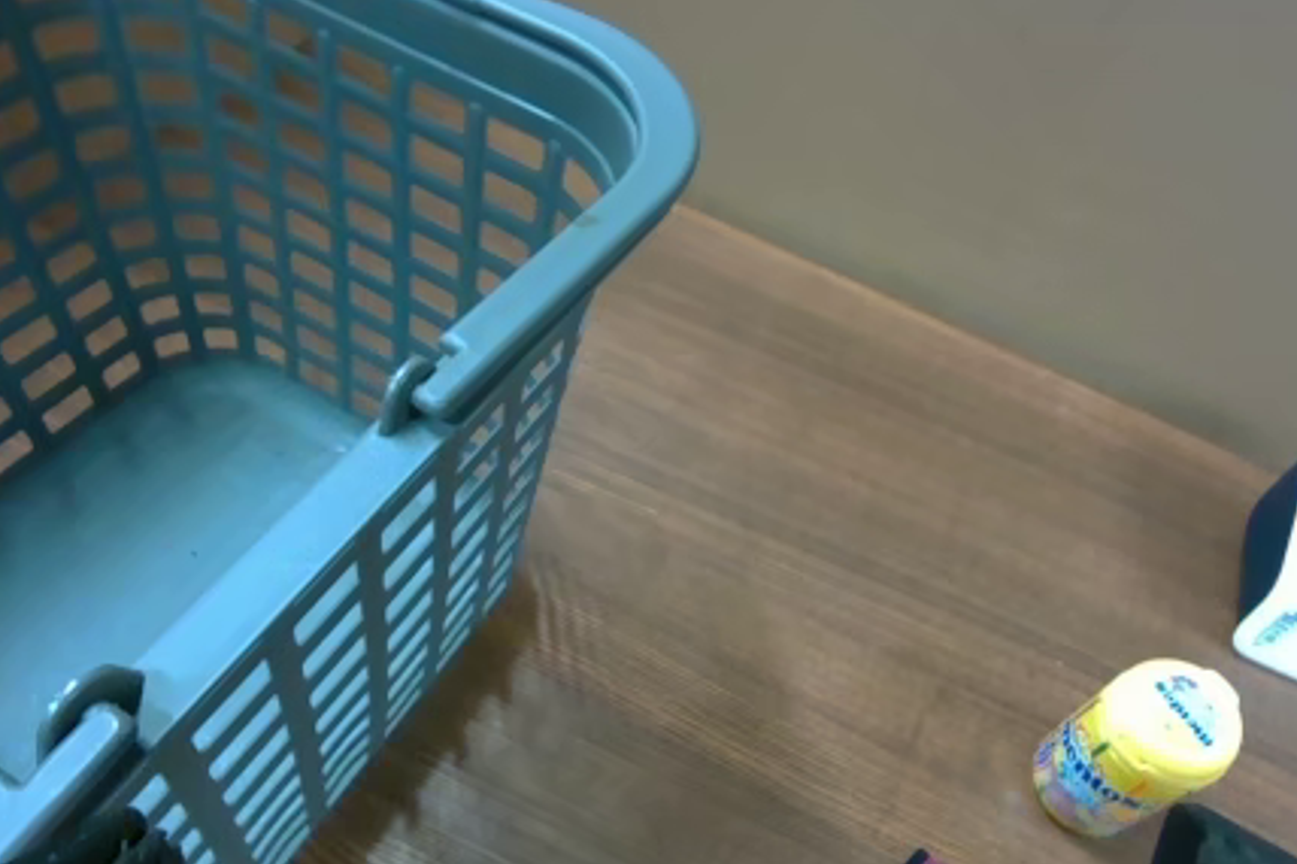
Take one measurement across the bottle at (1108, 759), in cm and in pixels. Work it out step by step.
Real size ≈ 11.0 cm
Endpoints: (1036, 799), (1235, 690)
Apparent size = √((1235 - 1036)² + (799 - 690)²) = 227 px
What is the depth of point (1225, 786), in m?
0.523
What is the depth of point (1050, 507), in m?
0.621
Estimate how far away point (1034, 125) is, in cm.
60.2
